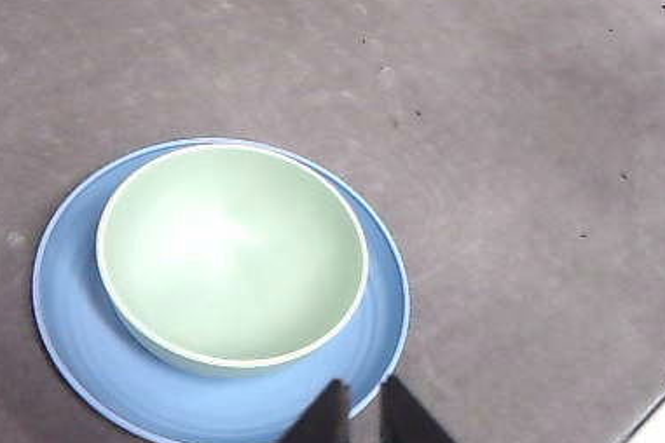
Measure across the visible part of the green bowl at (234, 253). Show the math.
Physical size ≈ 13.8 cm
Opposite edges: (105, 288), (359, 224)
Size in pixels = √((359 - 105)² + (288 - 224)²) = 262 px
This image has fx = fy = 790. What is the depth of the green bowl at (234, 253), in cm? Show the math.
Depth = focal length · physical size / size in pixels = 790 · 13.8 / 262 = 41.6 cm
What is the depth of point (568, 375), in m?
0.473
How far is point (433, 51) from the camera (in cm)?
63.0
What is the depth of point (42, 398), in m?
0.386
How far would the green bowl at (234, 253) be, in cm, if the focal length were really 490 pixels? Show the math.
Depth = focal length · physical size / size in pixels = 490 · 13.8 / 262 = 25.8 cm
